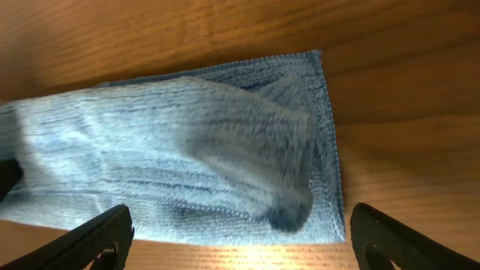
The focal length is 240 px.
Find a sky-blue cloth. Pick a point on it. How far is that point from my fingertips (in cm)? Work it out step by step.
Where the fingertips would meet: at (237, 223), depth ≈ 9.5 cm
Sky-blue cloth: at (200, 145), depth ≈ 13.1 cm
Forward = object depth - fingertip depth = 13.1 - 9.5 = 3.6 cm
Right of the fingertips ≈ -2.0 cm
Down from the fingertips ≈ -2.8 cm
Straight-line distance = sqrt(forward^2 + right^2 + down^2) = sqrt(3.6^2 + (-2.0)^2 + (-2.8)^2) = 5.0 cm
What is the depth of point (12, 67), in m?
0.232
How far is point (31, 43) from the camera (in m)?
0.220
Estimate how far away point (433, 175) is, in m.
0.119
